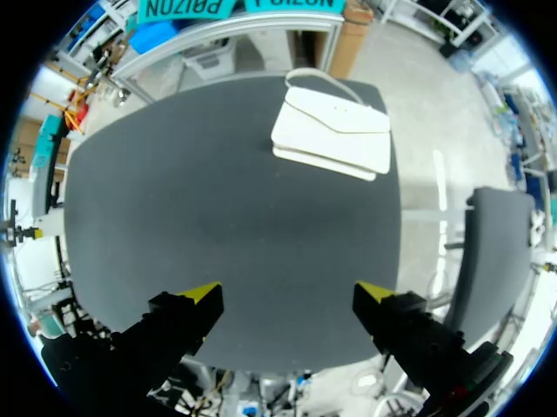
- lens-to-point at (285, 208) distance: 32.8 centimetres
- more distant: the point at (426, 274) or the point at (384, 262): the point at (426, 274)
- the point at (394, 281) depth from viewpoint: 32.8 centimetres
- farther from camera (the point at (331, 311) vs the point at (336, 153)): the point at (331, 311)
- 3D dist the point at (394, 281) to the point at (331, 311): 15.0 centimetres
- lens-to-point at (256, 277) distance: 32.8 centimetres
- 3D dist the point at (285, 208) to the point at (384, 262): 22.6 centimetres
